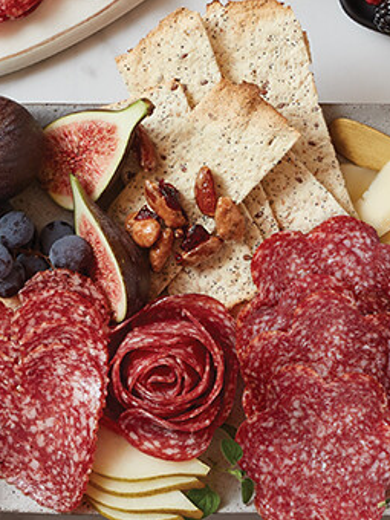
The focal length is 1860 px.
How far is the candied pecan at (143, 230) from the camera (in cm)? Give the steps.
Endpoints: (130, 213), (151, 247)
True size ≈ 2.0 cm
Size in pixels = √((151 - 130)² + (247 - 213)²) = 40 px
Depth = focal length × true size / size in pixels = 1860 × 2.0 / 40 = 93.0 cm
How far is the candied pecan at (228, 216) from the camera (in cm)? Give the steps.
Endpoints: (226, 196), (226, 241)
True size ≈ 2.2 cm
Size in pixels = 241 - 196 = 45 px
Depth = focal length × true size / size in pixels = 1860 × 2.2 / 45 = 90.9 cm
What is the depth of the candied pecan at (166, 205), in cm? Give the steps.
Endpoints: (156, 181), (173, 229)
True size ≈ 2.5 cm
Size in pixels = √((173 - 156)² + (229 - 181)²) = 51 px
Depth = focal length × true size / size in pixels = 1860 × 2.5 / 51 = 91.2 cm
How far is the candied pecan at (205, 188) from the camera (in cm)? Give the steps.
Endpoints: (206, 166), (206, 216)
True size ≈ 2.5 cm
Size in pixels = 216 - 166 = 50 px
Depth = focal length × true size / size in pixels = 1860 × 2.5 / 50 = 93.0 cm
